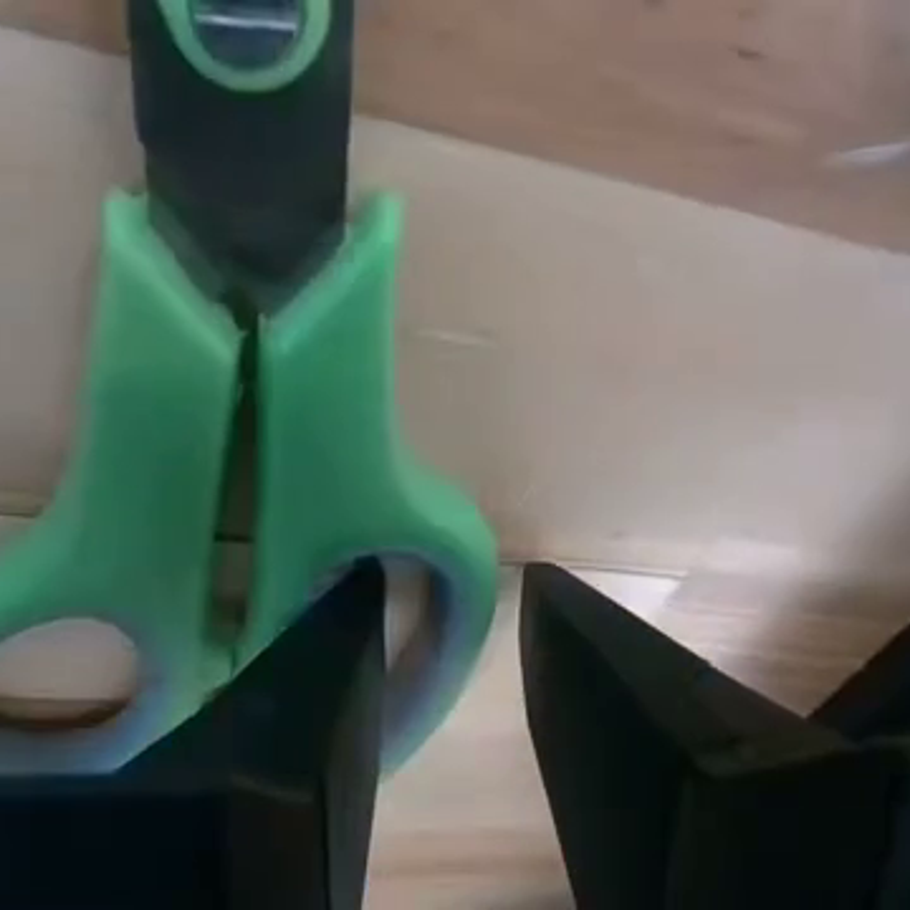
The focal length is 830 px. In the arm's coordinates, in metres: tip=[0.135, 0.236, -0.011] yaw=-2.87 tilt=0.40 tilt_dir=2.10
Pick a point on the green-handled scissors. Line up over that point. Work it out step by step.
Green-handled scissors: pixel (208, 481)
Going straight down, the gripper lands at: (447, 599)
Gap right in the image ≈ -0.028 m
Gap up in the image ≈ 0.027 m
Image right, in the arm's axes = (cos(yaw), sin(yaw)) = (cos(-2.87), sin(-2.87)) = (-0.963, -0.268)
Image up, in the arm's axes = (-sin(yaw), cos(yaw)) = (0.268, -0.963)
Move = gap right × image right + gap up × image up = -0.028 × (-0.963, -0.268) + 0.027 × (0.268, -0.963) = (0.034, -0.018) m
Target = tip + move = (0.135, 0.236) + (0.034, -0.018) = (0.169, 0.218) m
Length of the move = √(0.034² + (-0.018)²) = 0.038 m
Lined up before the move (within 0.02 m)? 0.038 ≥ 0.02, so no
